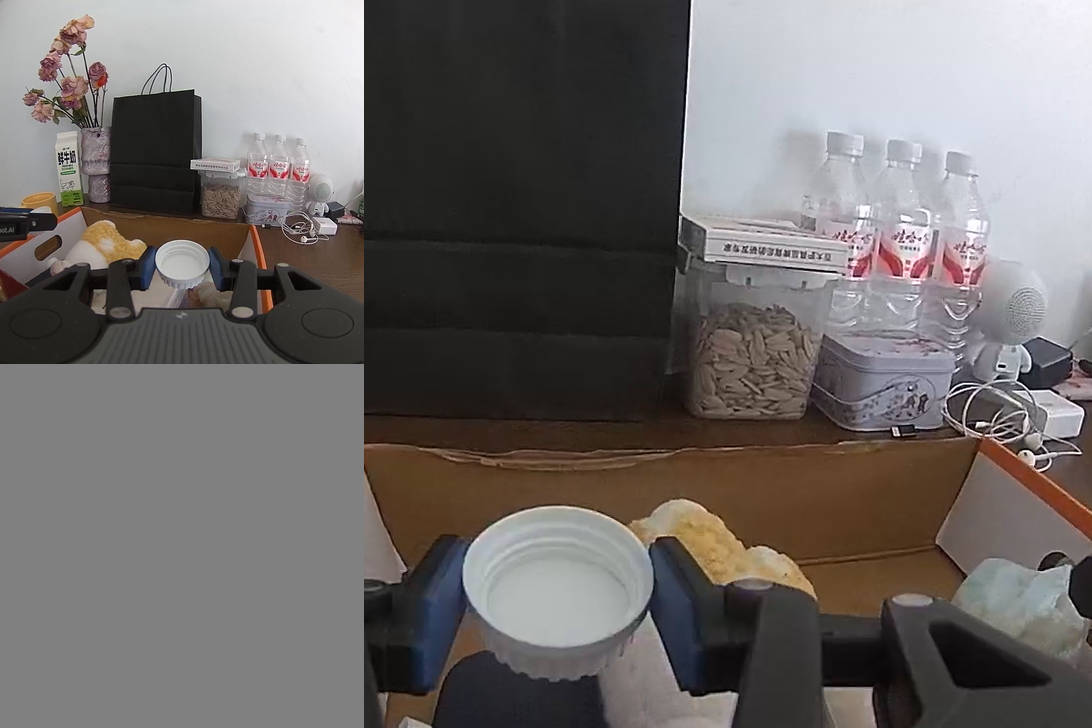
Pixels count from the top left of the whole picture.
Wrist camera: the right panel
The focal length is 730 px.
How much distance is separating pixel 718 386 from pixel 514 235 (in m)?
0.19

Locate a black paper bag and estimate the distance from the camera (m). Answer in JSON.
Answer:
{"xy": [503, 191], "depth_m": 0.474}

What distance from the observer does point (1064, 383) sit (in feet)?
2.43

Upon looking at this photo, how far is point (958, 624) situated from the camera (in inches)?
3.64

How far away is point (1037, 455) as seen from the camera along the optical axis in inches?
21.62

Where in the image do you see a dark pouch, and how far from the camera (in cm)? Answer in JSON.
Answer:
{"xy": [517, 711], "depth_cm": 21.0}

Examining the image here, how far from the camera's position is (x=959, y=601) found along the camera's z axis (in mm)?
291

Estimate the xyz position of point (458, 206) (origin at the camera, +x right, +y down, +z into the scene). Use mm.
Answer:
(-181, -109, 469)

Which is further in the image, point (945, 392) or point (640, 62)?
point (945, 392)

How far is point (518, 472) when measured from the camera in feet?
1.02

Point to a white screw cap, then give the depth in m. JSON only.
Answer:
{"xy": [558, 602], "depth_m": 0.133}

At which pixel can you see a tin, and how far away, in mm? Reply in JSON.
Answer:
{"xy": [885, 381], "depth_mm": 572}

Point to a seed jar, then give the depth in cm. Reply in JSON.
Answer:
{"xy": [752, 347], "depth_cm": 54.9}

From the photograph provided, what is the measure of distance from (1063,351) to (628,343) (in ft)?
1.61

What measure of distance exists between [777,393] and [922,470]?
0.20m

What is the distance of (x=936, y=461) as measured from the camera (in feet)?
1.26

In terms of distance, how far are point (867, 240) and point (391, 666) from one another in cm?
59.0

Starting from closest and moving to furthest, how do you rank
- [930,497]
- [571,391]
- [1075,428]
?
[930,497] → [571,391] → [1075,428]

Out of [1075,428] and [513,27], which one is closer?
[513,27]

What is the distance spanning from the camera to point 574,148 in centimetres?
47.7

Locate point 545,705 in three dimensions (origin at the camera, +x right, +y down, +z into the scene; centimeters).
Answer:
(-5.4, 11.0, 21.3)

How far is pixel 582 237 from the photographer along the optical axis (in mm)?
495
